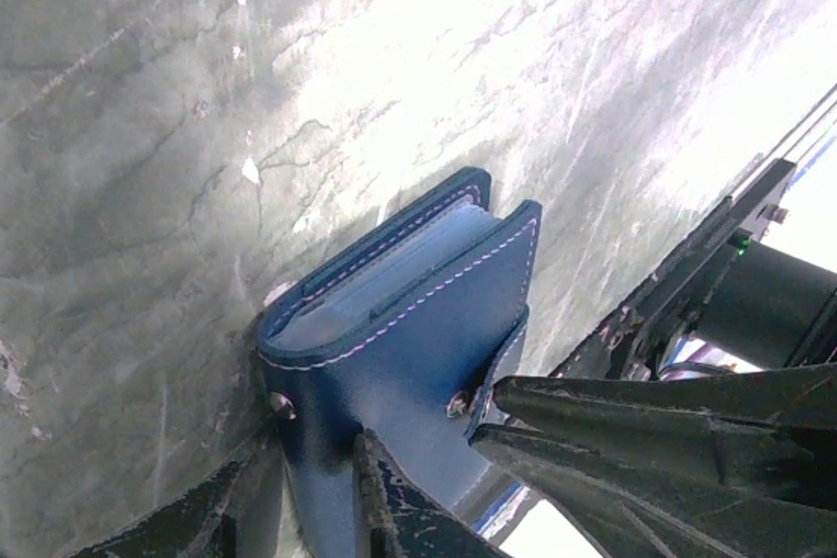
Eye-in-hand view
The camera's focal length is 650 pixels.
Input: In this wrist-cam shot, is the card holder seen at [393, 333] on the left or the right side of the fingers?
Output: I'd say right.
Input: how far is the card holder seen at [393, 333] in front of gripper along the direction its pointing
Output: About 0.007 m.
